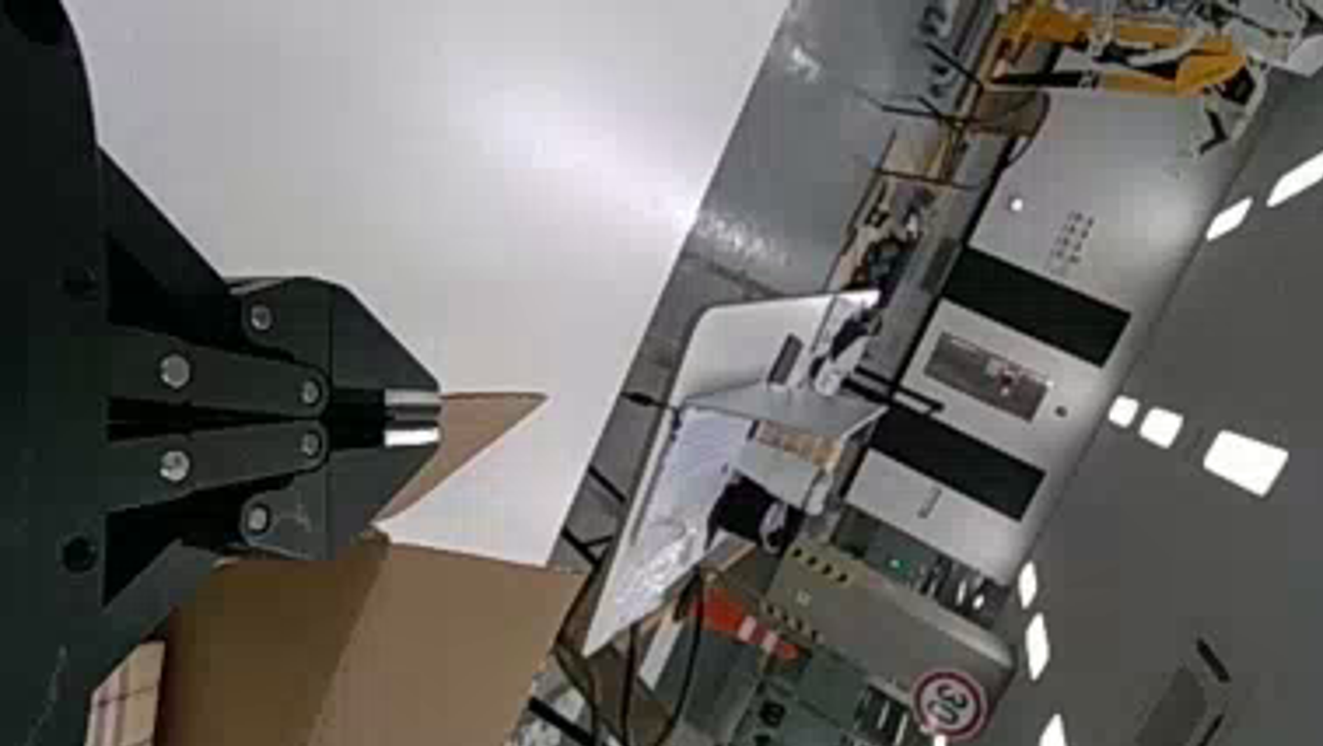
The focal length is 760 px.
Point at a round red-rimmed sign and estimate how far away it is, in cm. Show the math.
Pixel: (950, 705)
Edge pixels: (915, 705), (985, 705)
Size in pixels = 985 - 915 = 70 px
True size ≈ 42.3 cm
Depth = focal length · true size / size in pixels = 760 · 42.3 / 70 = 459.3 cm
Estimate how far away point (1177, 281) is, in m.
9.059
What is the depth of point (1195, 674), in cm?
382.1
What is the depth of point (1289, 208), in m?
6.334
